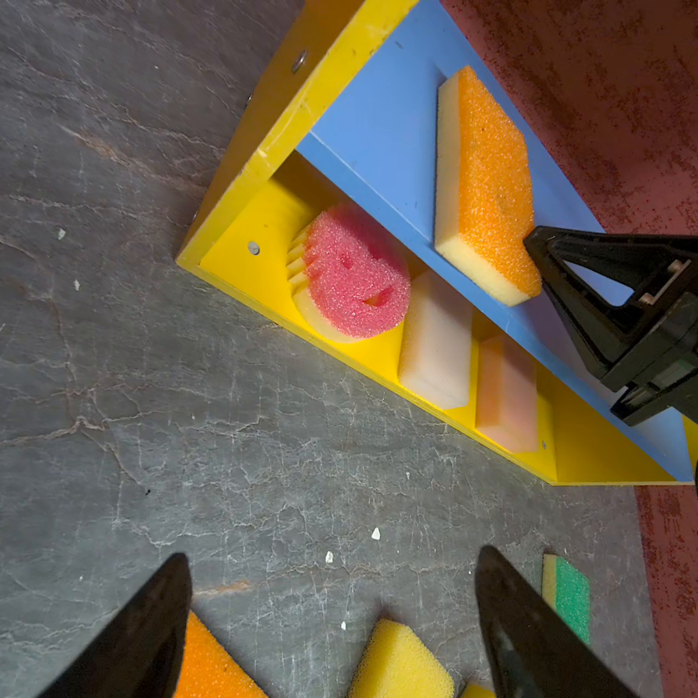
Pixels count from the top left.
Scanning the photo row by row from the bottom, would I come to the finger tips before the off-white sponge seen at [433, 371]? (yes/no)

Yes.

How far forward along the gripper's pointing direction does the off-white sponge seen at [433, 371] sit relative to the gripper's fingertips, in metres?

0.238 m.

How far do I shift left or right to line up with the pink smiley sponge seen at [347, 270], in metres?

0.014 m right.

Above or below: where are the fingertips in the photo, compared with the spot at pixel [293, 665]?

Above.

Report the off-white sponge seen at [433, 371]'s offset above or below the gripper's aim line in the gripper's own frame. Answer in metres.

0.086 m down.

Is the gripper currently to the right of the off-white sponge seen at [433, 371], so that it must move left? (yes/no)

No.

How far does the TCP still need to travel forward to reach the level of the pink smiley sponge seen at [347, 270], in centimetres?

22.5 cm.

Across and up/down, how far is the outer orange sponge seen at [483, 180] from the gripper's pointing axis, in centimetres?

8.2 cm right and 6.8 cm up.

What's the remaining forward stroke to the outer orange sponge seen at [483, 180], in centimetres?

16.0 cm.

